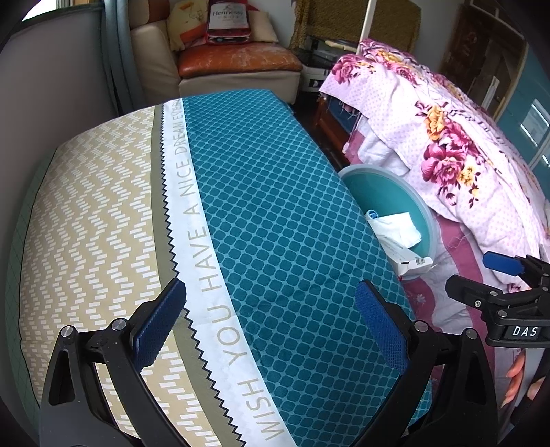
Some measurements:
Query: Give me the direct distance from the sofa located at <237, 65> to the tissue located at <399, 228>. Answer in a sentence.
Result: Between the sofa located at <237, 65> and the tissue located at <399, 228>, the distance is 99.0 centimetres.
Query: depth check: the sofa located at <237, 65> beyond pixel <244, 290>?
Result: yep
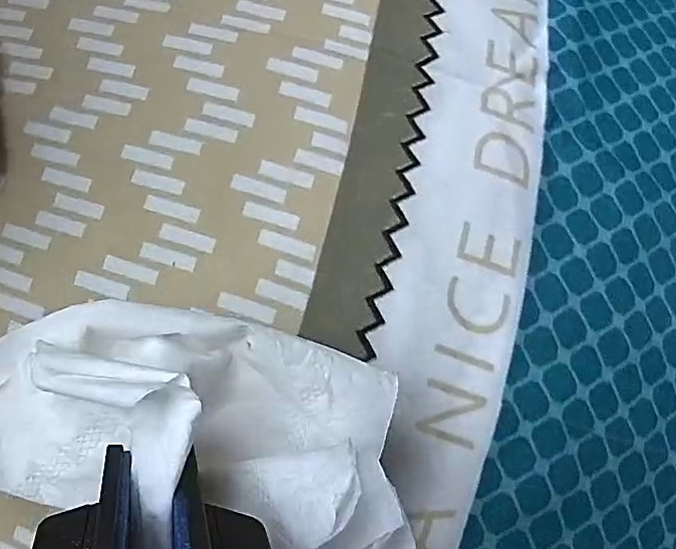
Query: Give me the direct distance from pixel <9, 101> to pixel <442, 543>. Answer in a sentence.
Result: Between pixel <9, 101> and pixel <442, 543>, the distance is 18.5 centimetres.
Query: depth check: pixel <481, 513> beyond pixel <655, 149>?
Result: nope
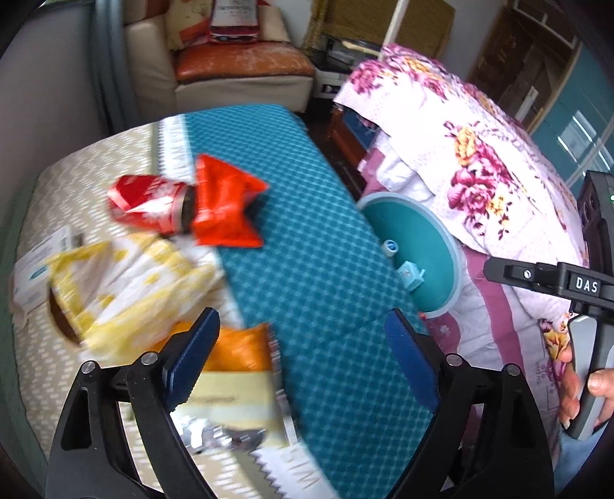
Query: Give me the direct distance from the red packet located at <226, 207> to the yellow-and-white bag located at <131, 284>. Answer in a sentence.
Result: Between the red packet located at <226, 207> and the yellow-and-white bag located at <131, 284>, the distance is 11.7 centimetres.
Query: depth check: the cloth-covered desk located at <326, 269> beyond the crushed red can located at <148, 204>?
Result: yep
